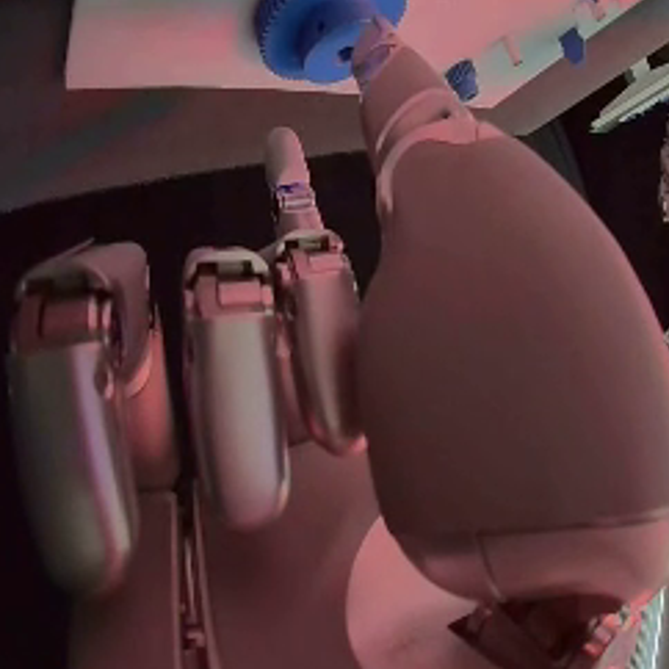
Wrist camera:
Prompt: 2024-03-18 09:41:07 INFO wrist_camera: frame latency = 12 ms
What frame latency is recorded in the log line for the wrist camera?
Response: The recorded frame latency is 12 ms.

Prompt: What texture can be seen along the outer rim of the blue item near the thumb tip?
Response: Fine ridges or teeth

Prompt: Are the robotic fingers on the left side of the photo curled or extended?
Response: The robotic fingers on the left side are curled.

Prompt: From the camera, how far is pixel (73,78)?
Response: 10.2 centimetres

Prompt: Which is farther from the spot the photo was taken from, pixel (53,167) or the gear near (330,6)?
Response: pixel (53,167)

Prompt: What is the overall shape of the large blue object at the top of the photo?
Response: Round, like a disc

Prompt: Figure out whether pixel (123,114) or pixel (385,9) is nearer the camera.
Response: pixel (385,9)

